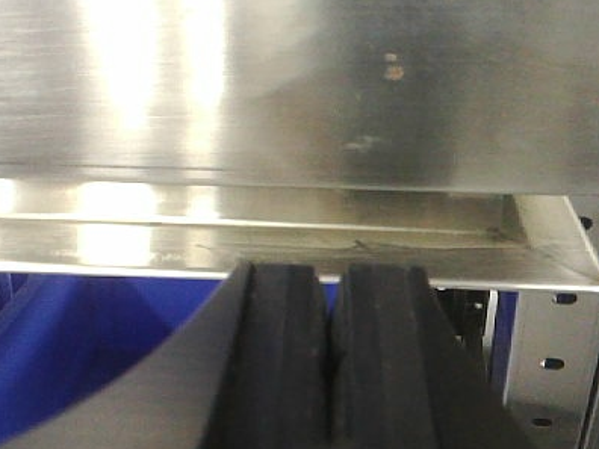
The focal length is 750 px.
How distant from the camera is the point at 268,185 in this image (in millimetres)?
219

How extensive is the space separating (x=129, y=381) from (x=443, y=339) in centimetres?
3.7

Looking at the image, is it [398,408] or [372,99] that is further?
[372,99]

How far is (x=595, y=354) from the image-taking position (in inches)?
16.60

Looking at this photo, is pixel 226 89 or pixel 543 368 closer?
pixel 226 89

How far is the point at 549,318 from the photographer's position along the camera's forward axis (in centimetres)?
41.4

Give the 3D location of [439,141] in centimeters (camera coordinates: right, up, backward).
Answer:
(4.0, 2.4, -21.0)

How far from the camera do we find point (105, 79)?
213 millimetres

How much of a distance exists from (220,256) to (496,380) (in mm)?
379

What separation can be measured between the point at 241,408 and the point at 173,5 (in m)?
0.164

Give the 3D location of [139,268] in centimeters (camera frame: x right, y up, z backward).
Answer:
(-4.9, -1.3, -23.6)

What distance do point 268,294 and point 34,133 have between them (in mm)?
137

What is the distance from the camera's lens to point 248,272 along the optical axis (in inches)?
4.31

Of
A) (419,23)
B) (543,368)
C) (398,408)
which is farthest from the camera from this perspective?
(543,368)

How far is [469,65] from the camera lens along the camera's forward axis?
0.196 m

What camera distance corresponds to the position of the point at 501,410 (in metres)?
0.082

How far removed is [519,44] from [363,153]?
54 mm

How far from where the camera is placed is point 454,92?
20.3 centimetres

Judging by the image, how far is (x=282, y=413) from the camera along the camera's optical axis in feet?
0.264

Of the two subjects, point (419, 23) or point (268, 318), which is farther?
point (419, 23)

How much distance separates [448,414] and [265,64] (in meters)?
0.142

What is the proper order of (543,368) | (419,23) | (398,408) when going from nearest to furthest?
(398,408) → (419,23) → (543,368)

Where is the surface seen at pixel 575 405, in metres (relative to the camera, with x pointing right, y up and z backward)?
(0.160, -0.104, -0.443)
